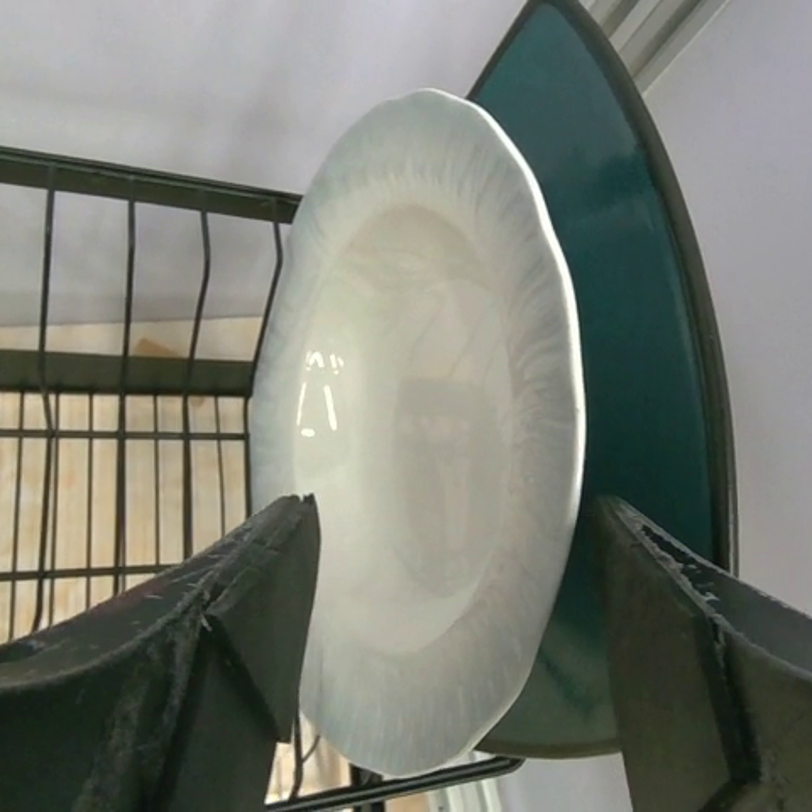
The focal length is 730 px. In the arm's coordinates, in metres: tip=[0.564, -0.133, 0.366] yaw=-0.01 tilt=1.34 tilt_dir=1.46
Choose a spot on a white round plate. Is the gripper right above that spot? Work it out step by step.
White round plate: at (416, 406)
Spot straight below the gripper: (341, 588)
Offset right in the picture ~ 0.010 m
Offset up in the picture ~ 0.046 m
Picture right, in the arm's axes = (cos(yaw), sin(yaw)) = (cos(-0.01), sin(-0.01)) = (1.000, -0.010)
Picture up, in the arm's axes = (-sin(yaw), cos(yaw)) = (0.010, 1.000)
Move = offset right * picture right + offset up * picture up = 0.010 * (1.000, -0.010) + 0.046 * (0.010, 1.000) = (0.010, 0.046) m
Target = tip + move = (0.564, -0.133) + (0.010, 0.046) = (0.574, -0.087) m
Distance to move = sqrt(0.010**2 + 0.046**2) = 0.047 m
Lined up (within 0.02 m)? 0.047 >= 0.02, so no
